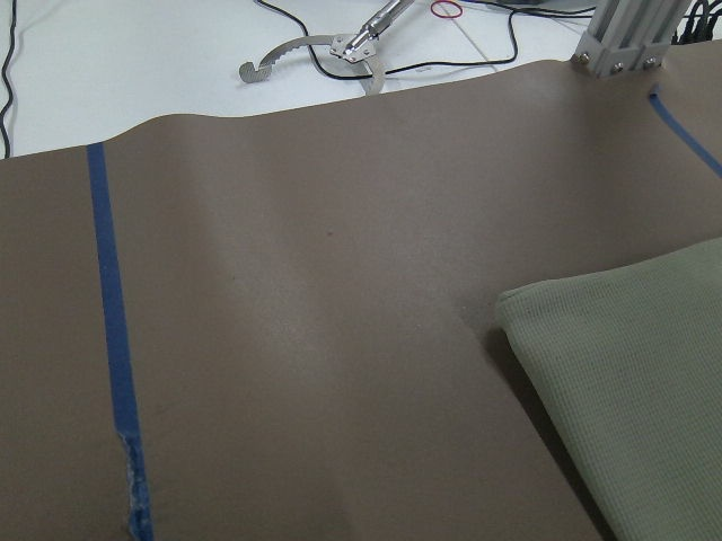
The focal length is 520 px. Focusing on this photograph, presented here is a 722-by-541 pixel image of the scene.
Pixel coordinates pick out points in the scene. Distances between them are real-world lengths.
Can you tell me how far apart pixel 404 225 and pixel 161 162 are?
0.157 metres

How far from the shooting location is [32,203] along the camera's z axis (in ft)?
0.997

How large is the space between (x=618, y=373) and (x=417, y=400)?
10.3 cm

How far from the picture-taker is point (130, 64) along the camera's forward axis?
55.9 centimetres

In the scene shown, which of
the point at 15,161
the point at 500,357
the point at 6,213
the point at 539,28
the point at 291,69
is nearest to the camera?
the point at 500,357

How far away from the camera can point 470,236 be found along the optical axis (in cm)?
31.0

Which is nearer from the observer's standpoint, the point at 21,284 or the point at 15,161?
the point at 21,284

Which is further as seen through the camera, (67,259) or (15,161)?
(15,161)

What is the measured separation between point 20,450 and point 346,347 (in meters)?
0.149

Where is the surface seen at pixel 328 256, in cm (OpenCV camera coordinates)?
(-1.8, -1.0, 29.5)

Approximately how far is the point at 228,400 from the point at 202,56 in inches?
18.20

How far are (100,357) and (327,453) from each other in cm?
11.8

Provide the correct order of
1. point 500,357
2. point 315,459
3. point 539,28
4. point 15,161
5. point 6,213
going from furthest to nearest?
point 539,28, point 15,161, point 6,213, point 500,357, point 315,459

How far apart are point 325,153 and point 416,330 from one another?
14.1 cm

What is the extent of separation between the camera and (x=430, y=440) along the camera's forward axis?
237 millimetres

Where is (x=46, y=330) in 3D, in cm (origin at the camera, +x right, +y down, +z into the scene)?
(-15.5, 2.8, 25.7)

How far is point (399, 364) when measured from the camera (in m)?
0.258

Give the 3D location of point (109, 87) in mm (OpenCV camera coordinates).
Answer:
(-257, -191, 535)

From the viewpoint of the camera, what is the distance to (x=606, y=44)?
1.276ft

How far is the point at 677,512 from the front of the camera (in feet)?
0.736

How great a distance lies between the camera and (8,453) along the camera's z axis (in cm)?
22.2

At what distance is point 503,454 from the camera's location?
0.235 metres

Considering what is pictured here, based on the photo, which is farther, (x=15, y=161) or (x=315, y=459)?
(x=15, y=161)
